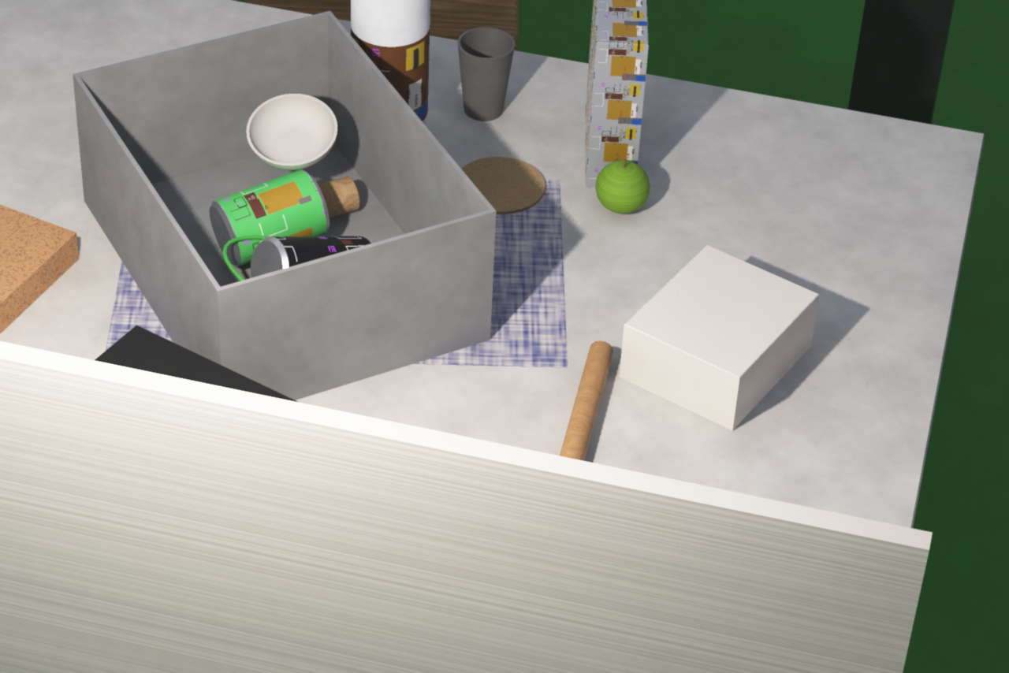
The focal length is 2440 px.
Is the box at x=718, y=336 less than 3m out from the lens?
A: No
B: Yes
B

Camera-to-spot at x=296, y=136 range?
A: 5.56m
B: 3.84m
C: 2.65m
C

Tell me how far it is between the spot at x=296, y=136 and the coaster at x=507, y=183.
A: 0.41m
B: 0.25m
B

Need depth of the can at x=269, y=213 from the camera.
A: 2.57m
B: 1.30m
A

